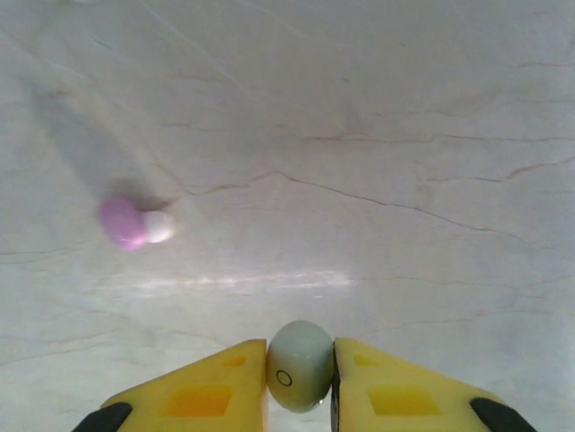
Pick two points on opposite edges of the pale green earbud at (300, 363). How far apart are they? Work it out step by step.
True size: about 2.0 cm
Opposite edges: (300, 321), (300, 412)
Size in the image = 412 - 321 = 91 px
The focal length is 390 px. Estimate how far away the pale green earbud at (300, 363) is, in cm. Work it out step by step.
Depth = focal length * true size / size in the image = 390 * 2.0 / 91 = 8.6 cm
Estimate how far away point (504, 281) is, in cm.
16.6
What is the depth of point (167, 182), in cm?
15.2
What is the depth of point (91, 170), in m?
0.151
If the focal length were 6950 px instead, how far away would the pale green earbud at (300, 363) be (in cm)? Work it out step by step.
Depth = focal length * true size / size in the image = 6950 * 2.0 / 91 = 152.7 cm
